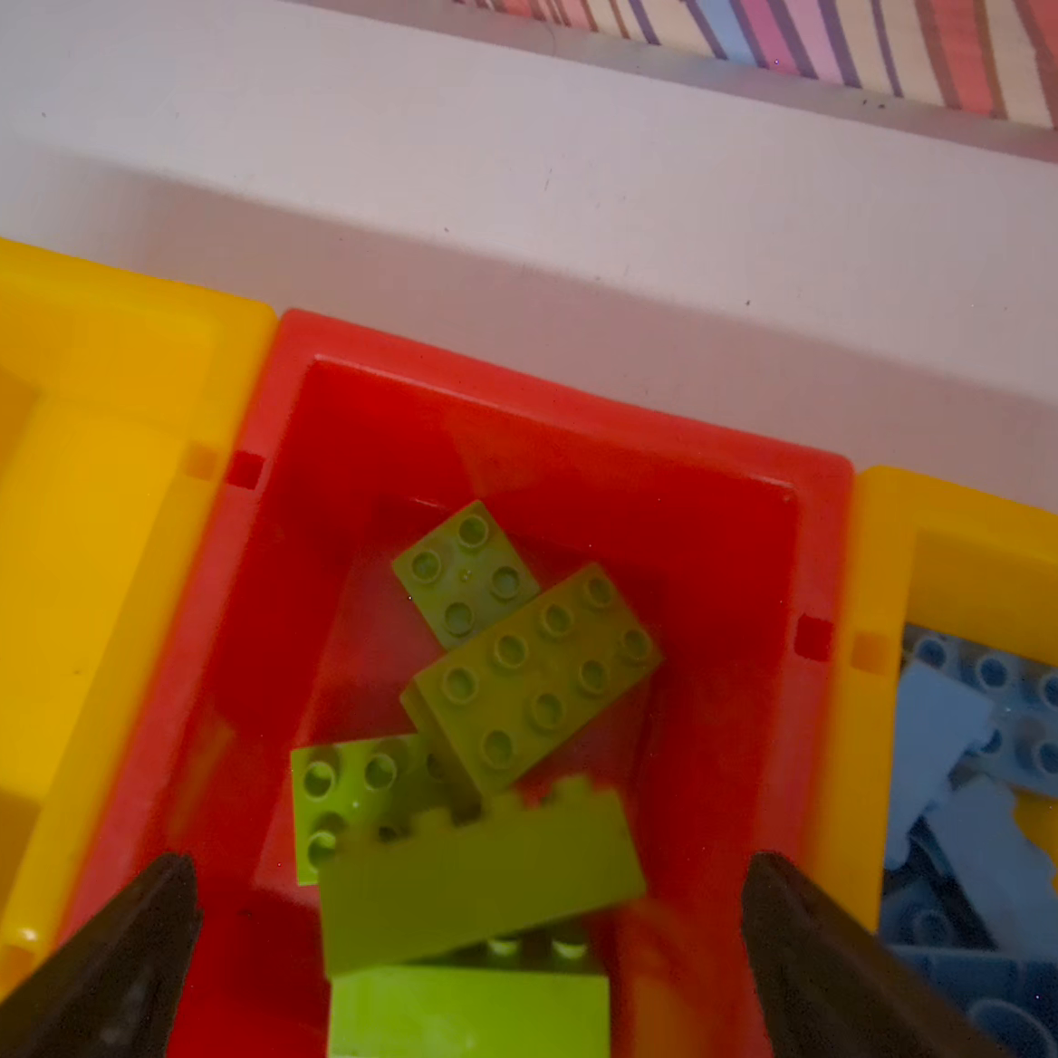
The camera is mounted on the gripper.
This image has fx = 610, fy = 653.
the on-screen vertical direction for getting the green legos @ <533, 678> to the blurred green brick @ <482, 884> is down
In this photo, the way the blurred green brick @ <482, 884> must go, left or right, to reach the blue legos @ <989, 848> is right.
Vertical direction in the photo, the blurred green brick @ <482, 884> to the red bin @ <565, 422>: up.
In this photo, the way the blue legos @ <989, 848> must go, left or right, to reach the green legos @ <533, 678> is left.
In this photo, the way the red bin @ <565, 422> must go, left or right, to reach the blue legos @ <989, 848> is right.
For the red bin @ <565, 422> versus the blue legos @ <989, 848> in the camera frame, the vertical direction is up.
